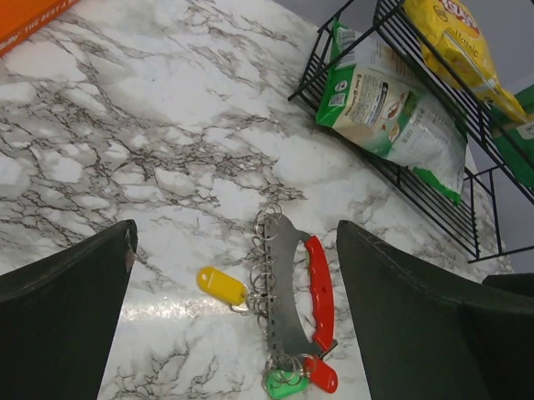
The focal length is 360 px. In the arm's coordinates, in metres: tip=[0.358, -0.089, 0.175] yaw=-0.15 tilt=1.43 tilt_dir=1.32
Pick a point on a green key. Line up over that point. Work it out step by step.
Green key: pixel (283, 383)
Going straight down, the gripper lands at: (118, 298)
Error right in the picture ≈ 0.152 m
Error up in the picture ≈ -0.055 m
Picture right, in the arm's axes = (cos(yaw), sin(yaw)) = (cos(-0.15), sin(-0.15)) = (0.989, -0.149)
Picture up, in the arm's axes = (-sin(yaw), cos(yaw)) = (0.149, 0.989)
Move = error right × picture right + error up × picture up = 0.152 × (0.989, -0.149) + (-0.055) × (0.149, 0.989) = (0.142, -0.077) m
Target = tip + move = (0.358, -0.089) + (0.142, -0.077) = (0.500, -0.166) m
Distance to move = √(0.142² + (-0.077)²) = 0.162 m
Lined up before the move (within 0.02 m)? 0.162 ≥ 0.02, so no
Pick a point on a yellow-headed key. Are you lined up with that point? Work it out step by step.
Yellow-headed key: pixel (214, 281)
Going straight down, the gripper lands at: (118, 298)
Error right in the picture ≈ 0.077 m
Error up in the picture ≈ 0.024 m
Picture right, in the arm's axes = (cos(yaw), sin(yaw)) = (cos(-0.15), sin(-0.15)) = (0.989, -0.149)
Picture up, in the arm's axes = (-sin(yaw), cos(yaw)) = (0.149, 0.989)
Move = error right × picture right + error up × picture up = 0.077 × (0.989, -0.149) + 0.024 × (0.149, 0.989) = (0.080, 0.012) m
Target = tip + move = (0.358, -0.089) + (0.080, 0.012) = (0.438, -0.077) m
Distance to move = √(0.080² + 0.012²) = 0.081 m
Lined up (within 0.02 m)? 0.081 ≥ 0.02, so no
